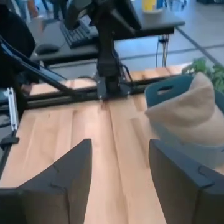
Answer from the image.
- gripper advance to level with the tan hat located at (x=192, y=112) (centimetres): 35
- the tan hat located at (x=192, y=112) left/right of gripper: right
